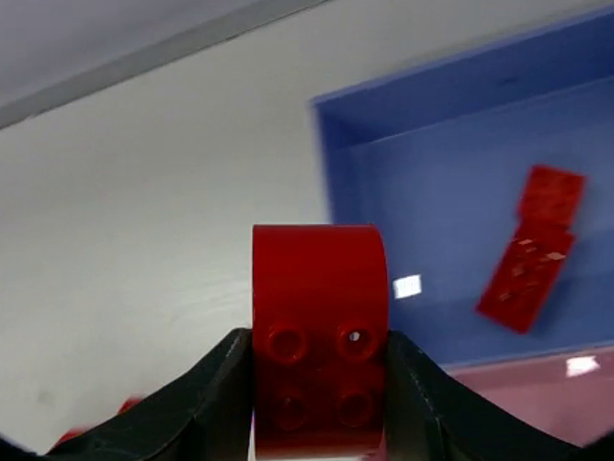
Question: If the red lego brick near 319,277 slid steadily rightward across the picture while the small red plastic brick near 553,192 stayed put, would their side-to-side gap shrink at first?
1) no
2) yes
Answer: 2

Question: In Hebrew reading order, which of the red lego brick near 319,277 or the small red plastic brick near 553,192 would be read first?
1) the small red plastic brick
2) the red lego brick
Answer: 1

